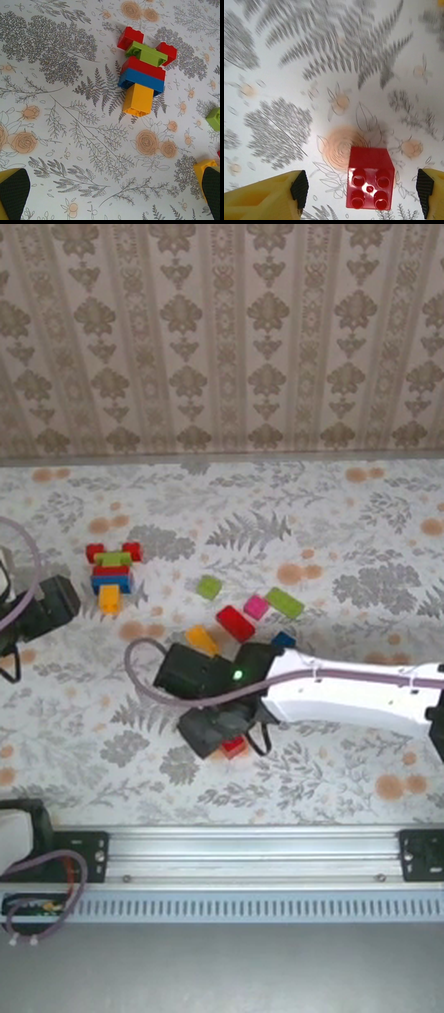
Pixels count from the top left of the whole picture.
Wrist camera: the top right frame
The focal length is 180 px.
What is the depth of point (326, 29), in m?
0.14
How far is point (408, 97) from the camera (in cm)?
15.0
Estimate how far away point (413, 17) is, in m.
0.14
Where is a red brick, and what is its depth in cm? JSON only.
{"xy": [370, 183], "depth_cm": 11.8}
